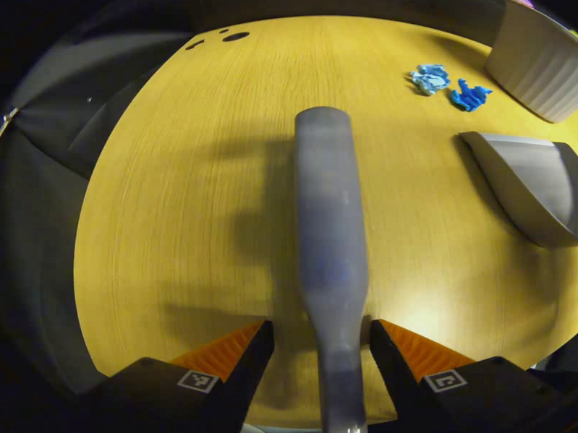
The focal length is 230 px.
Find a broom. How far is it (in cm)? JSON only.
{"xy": [329, 246], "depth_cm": 10.2}
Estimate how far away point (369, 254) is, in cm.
15.0
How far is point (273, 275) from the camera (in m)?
0.145
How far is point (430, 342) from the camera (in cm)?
9.8
